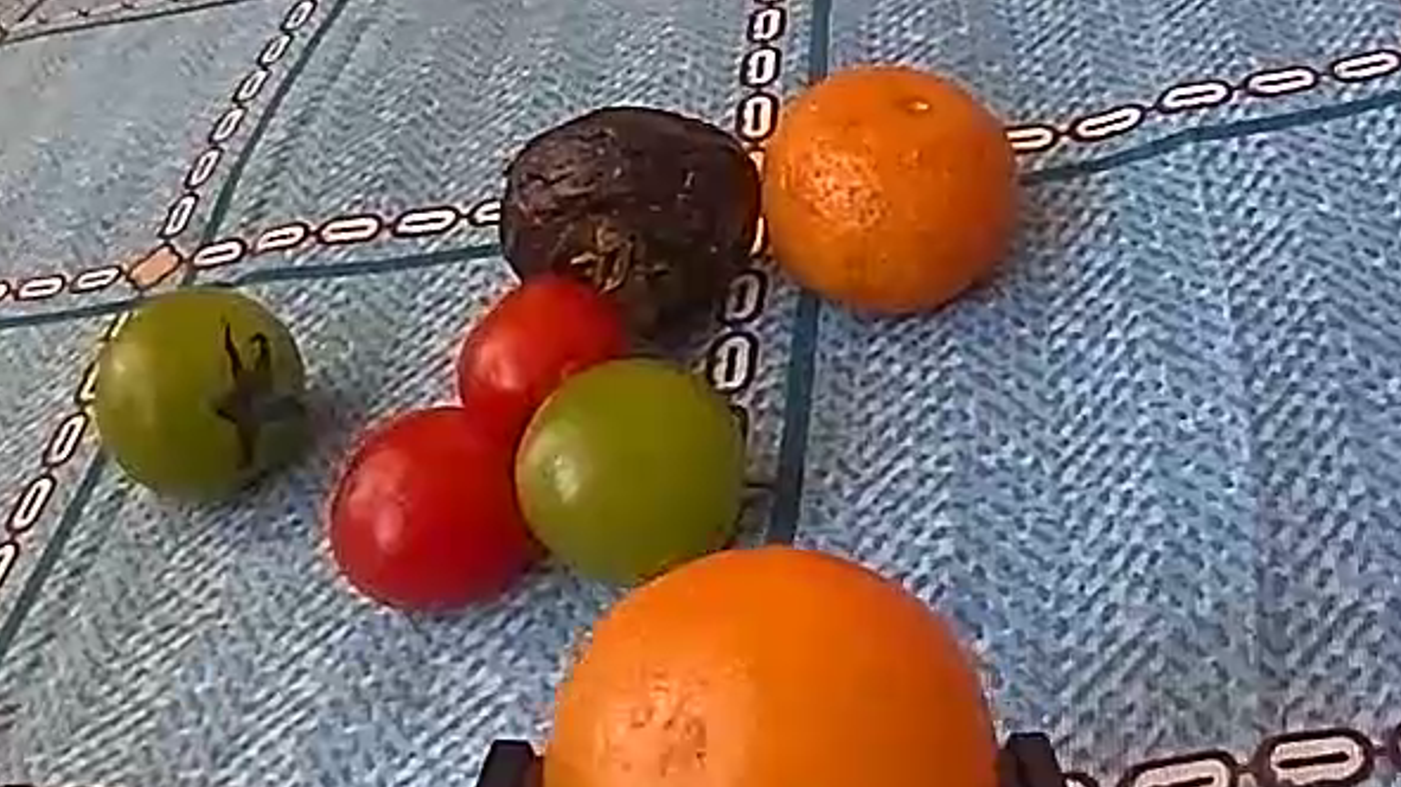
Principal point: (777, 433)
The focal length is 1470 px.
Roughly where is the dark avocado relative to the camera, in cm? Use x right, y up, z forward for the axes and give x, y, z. (-1.9, 2.8, 21.1)
